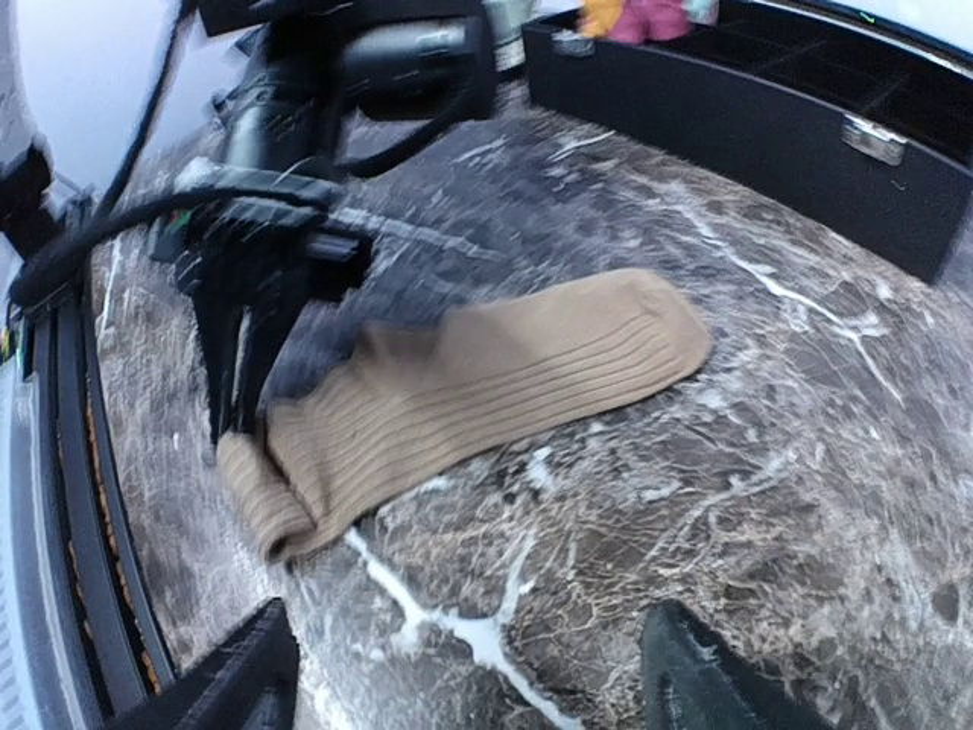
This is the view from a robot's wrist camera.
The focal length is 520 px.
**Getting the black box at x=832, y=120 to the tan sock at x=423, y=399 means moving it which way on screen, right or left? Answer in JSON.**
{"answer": "left"}

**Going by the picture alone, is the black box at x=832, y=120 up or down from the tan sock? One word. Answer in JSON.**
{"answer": "up"}

